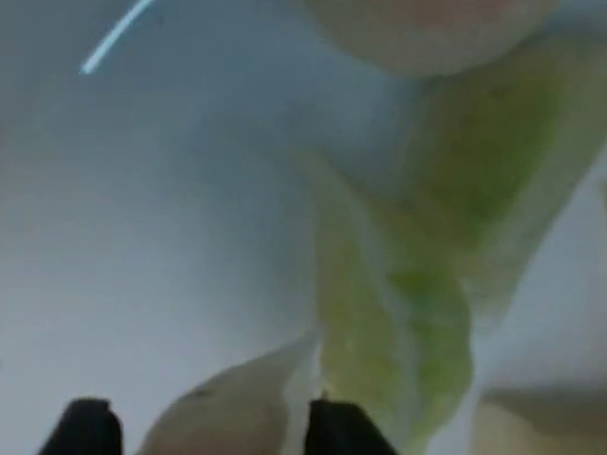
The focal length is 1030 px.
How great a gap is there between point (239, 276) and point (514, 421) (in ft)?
0.176

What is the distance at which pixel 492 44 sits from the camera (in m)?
0.165

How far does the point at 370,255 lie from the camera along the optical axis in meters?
0.165

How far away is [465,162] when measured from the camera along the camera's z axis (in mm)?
167

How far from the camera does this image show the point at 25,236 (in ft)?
0.513

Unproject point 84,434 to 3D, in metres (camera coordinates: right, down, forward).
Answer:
(-0.022, 0.021, 0.103)

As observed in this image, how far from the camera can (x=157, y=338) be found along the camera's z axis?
164 millimetres

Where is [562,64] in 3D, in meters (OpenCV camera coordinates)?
(0.040, -0.026, 0.168)

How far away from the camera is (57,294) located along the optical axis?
0.522ft

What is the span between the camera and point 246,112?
0.161m

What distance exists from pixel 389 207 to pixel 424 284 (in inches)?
0.53

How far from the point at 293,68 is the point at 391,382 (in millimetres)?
52

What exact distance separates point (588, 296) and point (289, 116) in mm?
59

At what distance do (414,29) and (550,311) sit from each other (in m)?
0.053

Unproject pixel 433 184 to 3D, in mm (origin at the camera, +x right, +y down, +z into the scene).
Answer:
(21, -7, 168)

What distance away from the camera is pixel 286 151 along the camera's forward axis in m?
0.164

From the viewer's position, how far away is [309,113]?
0.164 m

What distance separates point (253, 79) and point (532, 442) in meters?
0.077
